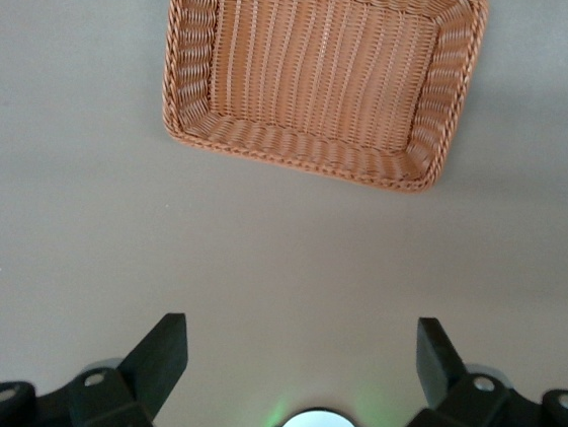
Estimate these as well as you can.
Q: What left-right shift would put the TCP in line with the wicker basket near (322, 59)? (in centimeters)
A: Right by 0.4 centimetres.
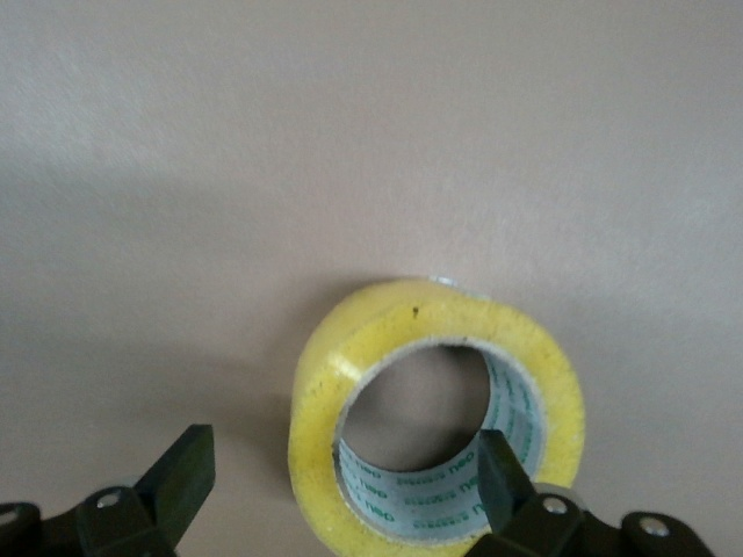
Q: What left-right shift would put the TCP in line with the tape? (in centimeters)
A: Right by 0.7 centimetres.
